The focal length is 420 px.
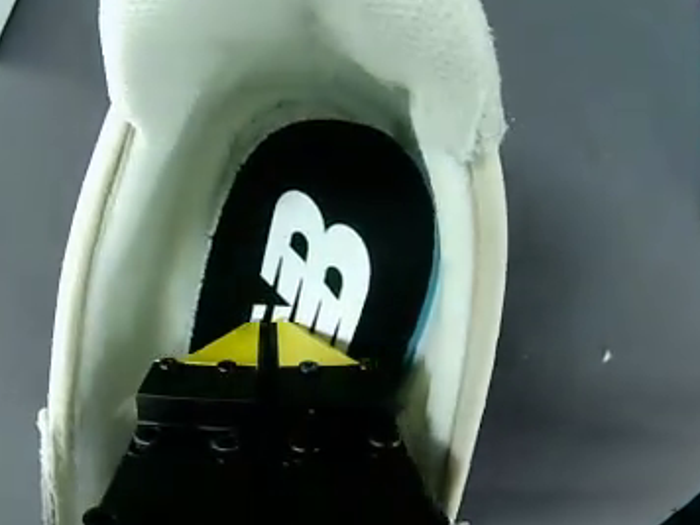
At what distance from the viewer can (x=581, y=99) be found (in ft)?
0.47

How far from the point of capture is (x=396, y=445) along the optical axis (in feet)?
0.25

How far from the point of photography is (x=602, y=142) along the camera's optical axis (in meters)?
0.15

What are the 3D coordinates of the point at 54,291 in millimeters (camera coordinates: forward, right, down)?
(138, -117, 18)

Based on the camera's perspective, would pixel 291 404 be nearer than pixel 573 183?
Yes

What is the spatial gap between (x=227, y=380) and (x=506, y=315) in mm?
109

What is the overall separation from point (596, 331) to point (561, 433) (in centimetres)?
4.7

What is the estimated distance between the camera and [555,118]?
14.3 cm

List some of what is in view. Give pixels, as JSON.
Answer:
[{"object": "black insole", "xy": [305, 242]}]

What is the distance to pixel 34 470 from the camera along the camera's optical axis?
0.15m

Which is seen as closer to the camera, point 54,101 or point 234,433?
point 234,433

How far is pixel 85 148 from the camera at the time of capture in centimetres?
13.2

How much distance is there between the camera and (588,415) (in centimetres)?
16.0

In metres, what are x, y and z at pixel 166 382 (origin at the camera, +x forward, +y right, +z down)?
(0.074, -0.034, 0.025)

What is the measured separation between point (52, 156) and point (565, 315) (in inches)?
8.50

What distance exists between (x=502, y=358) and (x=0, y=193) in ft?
0.71

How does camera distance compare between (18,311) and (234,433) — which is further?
(18,311)

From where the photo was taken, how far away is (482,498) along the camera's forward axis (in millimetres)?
160
